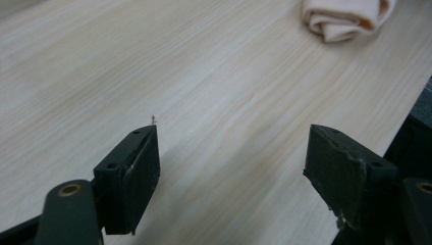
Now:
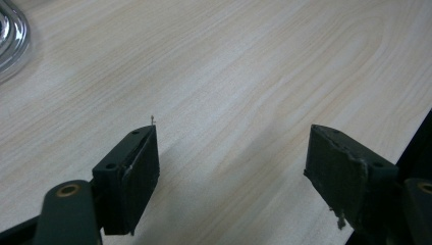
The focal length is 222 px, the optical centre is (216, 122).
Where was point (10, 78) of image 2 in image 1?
out of view
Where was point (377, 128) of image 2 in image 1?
hidden
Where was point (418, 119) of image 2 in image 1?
[389, 137]
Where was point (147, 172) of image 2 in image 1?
on the gripper
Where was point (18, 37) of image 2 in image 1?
out of view
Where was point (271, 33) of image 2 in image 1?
[244, 48]
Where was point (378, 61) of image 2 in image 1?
[351, 77]
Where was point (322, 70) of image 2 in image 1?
[295, 87]
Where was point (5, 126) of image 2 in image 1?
out of view
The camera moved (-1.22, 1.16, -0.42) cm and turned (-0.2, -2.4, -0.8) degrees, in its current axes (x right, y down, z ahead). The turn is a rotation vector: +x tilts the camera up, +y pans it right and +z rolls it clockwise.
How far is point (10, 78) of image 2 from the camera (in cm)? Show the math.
Match in image 1: out of view, so can't triangulate
Estimated depth ≈ 12.1 cm
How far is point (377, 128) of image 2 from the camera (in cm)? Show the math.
Match in image 1: hidden, so can't triangulate
Estimated depth ≈ 13.1 cm
